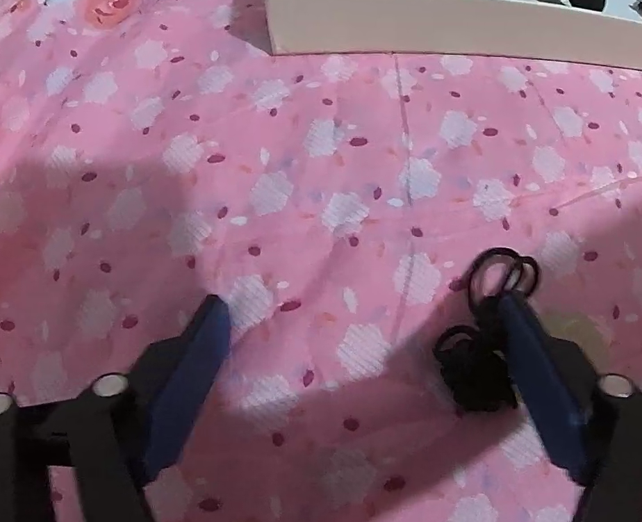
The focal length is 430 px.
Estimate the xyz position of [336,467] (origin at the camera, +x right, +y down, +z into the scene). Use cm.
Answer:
(0.3, 5.8, 11.0)

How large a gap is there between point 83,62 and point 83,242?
9.4 cm

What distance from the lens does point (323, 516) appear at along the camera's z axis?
0.342ft

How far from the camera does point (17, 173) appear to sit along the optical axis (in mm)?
142

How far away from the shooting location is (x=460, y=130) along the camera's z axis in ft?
0.497

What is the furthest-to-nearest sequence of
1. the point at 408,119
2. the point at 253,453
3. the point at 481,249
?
the point at 408,119
the point at 481,249
the point at 253,453

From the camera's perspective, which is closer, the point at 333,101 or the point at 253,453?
the point at 253,453

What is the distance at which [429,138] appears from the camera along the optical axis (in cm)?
15.0

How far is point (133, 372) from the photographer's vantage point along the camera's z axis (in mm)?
84

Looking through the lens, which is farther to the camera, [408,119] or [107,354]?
[408,119]

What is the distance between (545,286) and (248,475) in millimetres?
108

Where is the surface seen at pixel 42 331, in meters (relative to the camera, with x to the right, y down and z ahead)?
(-0.095, 0.028, 0.123)

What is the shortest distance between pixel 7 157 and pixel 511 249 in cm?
20.1

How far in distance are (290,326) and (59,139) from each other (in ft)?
0.399

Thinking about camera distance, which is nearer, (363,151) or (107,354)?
(107,354)

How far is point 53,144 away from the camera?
148 millimetres

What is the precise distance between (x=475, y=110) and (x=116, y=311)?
15.1 centimetres

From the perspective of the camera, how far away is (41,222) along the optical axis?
13.7 centimetres

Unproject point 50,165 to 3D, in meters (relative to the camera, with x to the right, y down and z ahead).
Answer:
(-0.110, -0.033, 0.145)

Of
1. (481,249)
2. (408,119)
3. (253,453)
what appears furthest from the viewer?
(408,119)

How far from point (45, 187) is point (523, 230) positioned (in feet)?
0.584

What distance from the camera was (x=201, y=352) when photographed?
0.322 feet

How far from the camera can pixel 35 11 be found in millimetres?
159
